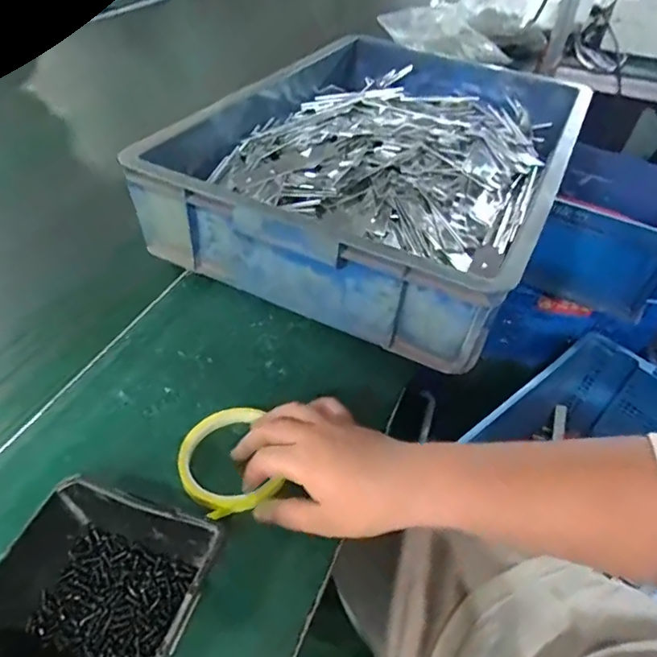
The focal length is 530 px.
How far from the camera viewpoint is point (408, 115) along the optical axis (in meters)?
0.780

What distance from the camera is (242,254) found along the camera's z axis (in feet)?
1.860

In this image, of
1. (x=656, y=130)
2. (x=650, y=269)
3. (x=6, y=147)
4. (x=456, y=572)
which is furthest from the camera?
(x=656, y=130)

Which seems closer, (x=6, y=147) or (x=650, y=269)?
(x=6, y=147)

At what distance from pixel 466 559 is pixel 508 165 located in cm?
50.5

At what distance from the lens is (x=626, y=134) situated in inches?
79.07

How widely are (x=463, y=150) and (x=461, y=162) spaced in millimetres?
23

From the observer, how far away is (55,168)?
0.871 metres

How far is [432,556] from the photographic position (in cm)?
49.9

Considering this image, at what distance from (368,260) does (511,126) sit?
1.649ft

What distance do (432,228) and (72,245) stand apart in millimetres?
649

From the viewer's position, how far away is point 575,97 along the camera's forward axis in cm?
81.9

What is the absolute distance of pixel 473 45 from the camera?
129.5 cm

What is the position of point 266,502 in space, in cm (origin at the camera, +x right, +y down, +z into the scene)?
(-4.6, 13.0, 39.5)

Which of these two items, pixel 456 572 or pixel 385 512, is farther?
pixel 456 572

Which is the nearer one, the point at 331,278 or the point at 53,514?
the point at 53,514

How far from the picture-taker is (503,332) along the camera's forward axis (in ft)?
5.166

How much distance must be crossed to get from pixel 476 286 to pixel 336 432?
0.165 meters

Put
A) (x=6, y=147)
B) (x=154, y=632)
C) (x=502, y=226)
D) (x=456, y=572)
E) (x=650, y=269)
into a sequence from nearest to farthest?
(x=154, y=632) < (x=456, y=572) < (x=502, y=226) < (x=6, y=147) < (x=650, y=269)

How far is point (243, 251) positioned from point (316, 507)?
11.49 inches

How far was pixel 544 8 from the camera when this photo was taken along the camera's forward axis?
144.8cm

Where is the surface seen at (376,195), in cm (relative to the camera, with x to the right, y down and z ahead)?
(6.6, -18.3, 72.0)

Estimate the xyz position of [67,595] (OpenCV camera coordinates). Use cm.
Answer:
(-17.4, 17.7, 34.9)
